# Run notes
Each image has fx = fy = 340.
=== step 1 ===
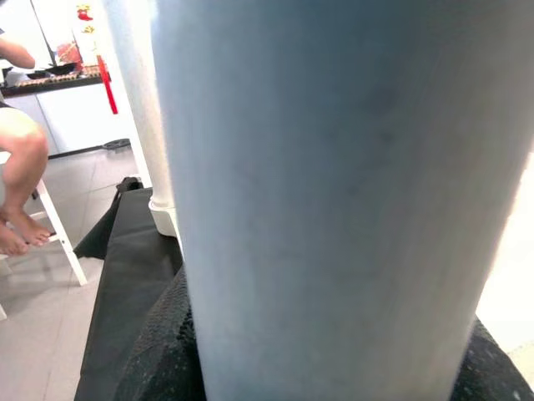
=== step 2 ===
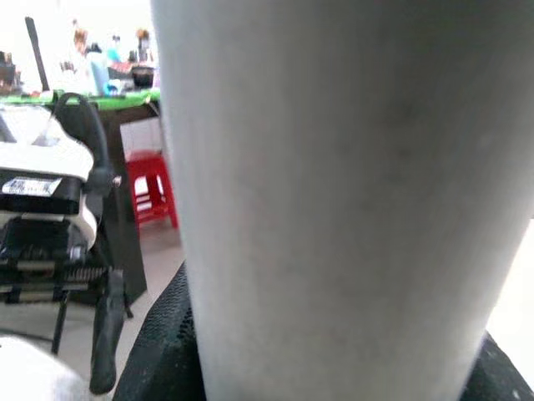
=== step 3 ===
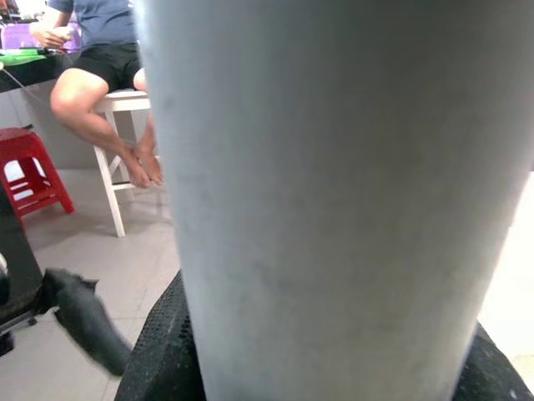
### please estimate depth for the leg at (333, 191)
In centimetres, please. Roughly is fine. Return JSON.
{"answer_cm": 5}

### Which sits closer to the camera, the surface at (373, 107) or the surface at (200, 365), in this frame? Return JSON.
{"answer": "surface at (373, 107)"}

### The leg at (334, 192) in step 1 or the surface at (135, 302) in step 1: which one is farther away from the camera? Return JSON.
{"answer": "surface at (135, 302) in step 1"}

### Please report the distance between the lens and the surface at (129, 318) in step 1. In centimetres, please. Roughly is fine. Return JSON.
{"answer_cm": 30}

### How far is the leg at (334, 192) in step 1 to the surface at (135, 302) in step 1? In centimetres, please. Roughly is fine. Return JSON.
{"answer_cm": 32}

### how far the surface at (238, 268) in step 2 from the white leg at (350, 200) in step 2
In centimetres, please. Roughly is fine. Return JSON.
{"answer_cm": 2}

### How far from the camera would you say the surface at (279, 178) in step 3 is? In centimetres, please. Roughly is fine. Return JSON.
{"answer_cm": 5}

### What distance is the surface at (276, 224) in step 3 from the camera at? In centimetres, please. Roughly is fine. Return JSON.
{"answer_cm": 5}

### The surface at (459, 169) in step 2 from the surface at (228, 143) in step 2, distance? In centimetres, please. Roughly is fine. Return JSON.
{"answer_cm": 3}

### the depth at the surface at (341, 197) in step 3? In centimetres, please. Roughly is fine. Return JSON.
{"answer_cm": 5}

